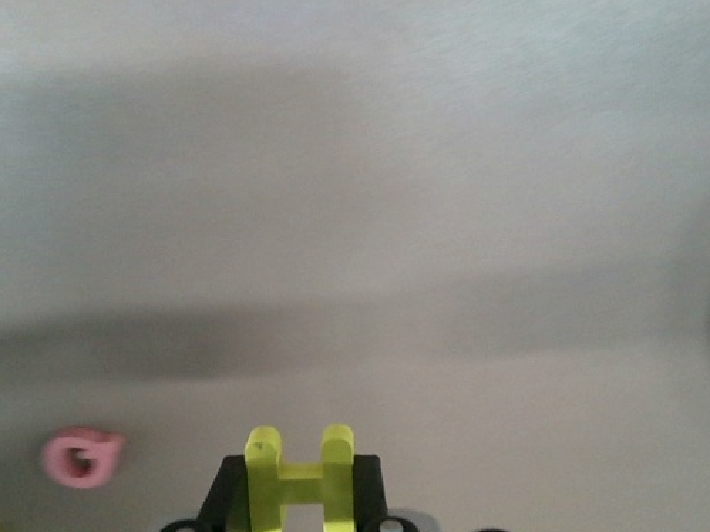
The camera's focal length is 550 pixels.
Please report the distance between the lens and point (393, 63).
Answer:
8.7 inches, roughly.
From the camera, how far is point (17, 258)?
Answer:
Looks like 9.4 inches.
Checking: how far is point (0, 329) from point (17, 258)?
Answer:
~1.5 inches
